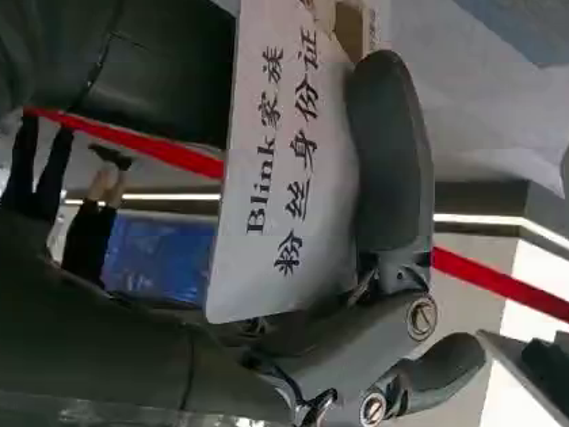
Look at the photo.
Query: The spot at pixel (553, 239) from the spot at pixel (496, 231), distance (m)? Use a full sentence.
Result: The straight-line distance between the spot at pixel (553, 239) and the spot at pixel (496, 231) is 0.34 metres.
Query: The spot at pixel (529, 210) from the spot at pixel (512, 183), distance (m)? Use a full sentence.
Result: The straight-line distance between the spot at pixel (529, 210) and the spot at pixel (512, 183) is 0.20 metres.
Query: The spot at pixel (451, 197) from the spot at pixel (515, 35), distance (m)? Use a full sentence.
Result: The straight-line distance between the spot at pixel (451, 197) and the spot at pixel (515, 35) is 2.01 metres.
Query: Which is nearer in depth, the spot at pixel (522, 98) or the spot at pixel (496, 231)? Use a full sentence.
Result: Measured from the camera, the closer of the spot at pixel (522, 98) and the spot at pixel (496, 231) is the spot at pixel (522, 98).
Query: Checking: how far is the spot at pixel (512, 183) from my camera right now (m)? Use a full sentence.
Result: The spot at pixel (512, 183) lies at roughly 3.28 metres from the camera.
